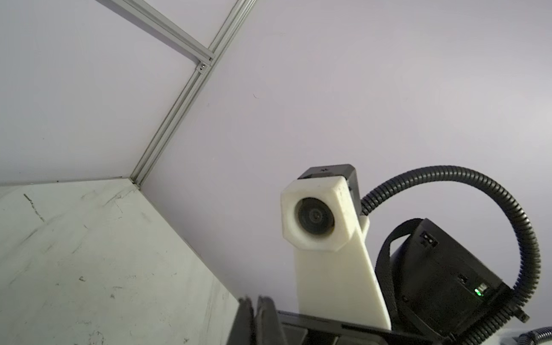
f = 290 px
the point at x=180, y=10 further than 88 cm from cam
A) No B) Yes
A) No
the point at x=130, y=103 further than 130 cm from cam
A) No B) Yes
A) No
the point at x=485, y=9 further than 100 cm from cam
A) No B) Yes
A) No
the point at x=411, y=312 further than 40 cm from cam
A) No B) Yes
A) No
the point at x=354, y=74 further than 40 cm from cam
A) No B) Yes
B) Yes
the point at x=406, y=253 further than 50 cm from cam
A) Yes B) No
B) No
